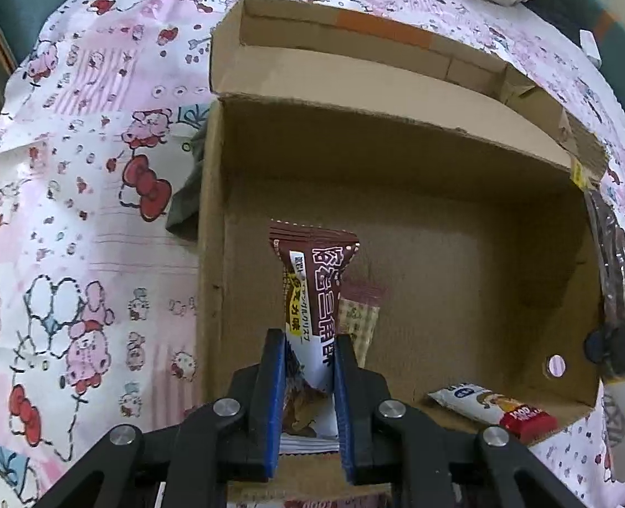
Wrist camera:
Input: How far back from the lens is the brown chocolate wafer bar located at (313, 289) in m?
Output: I'd say 0.109 m.
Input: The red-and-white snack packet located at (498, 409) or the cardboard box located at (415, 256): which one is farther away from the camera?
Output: I think the cardboard box.
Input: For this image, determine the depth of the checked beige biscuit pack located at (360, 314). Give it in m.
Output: About 0.237 m from the camera.
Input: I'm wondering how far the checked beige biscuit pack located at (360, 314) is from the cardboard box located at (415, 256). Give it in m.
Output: I get 0.067 m.
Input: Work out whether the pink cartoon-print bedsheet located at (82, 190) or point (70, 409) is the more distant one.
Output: The pink cartoon-print bedsheet located at (82, 190) is more distant.
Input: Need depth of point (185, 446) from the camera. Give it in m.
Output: It's 0.062 m away.
